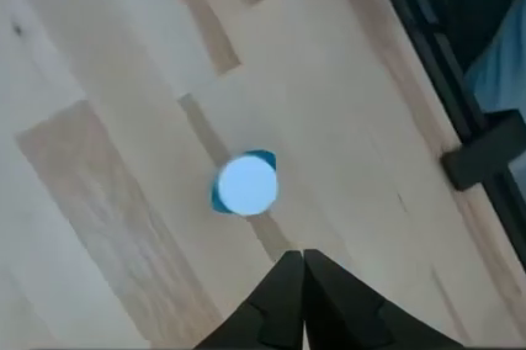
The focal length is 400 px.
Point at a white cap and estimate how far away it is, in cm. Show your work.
Pixel: (244, 185)
Opposite edges: (226, 207), (269, 164)
Size in the image = sqrt((269 - 226)^2 + (207 - 164)^2) = 61 px
Real size ≈ 2.3 cm
Distance = focal length * real size / size in the image = 400 * 2.3 / 61 = 15.1 cm
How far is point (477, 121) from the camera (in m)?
0.256
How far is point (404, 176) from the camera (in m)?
0.253
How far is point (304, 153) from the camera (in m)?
0.244
